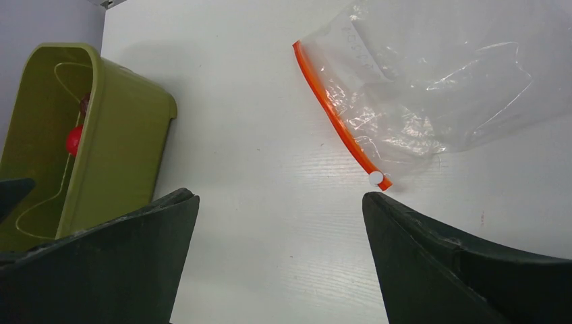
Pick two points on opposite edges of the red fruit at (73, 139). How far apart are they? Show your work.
True size ~ 5.4 cm
Edges: (70, 153), (76, 127)
Apparent size = sqrt((76 - 70)**2 + (153 - 127)**2) = 27 px
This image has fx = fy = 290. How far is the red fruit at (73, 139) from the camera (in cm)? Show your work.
Depth = focal length * true size / apparent size = 290 * 5.4 / 27 = 58.0 cm
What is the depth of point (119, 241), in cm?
8.4
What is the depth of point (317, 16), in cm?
44.3
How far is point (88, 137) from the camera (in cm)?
41.5
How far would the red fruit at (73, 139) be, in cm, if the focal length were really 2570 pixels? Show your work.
Depth = focal length * true size / apparent size = 2570 * 5.4 / 27 = 514.0 cm
